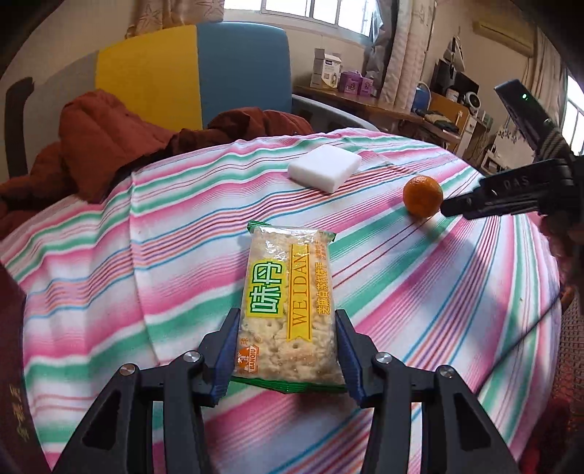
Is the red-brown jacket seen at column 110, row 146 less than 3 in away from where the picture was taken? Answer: No
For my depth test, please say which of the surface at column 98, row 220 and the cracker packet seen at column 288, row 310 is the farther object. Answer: The surface at column 98, row 220
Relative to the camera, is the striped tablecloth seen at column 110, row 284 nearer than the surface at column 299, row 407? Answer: No
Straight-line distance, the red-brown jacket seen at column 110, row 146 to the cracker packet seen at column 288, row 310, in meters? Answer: 0.29 m
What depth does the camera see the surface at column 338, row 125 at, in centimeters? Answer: 63 cm
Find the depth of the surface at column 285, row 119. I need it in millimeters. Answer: 405 mm
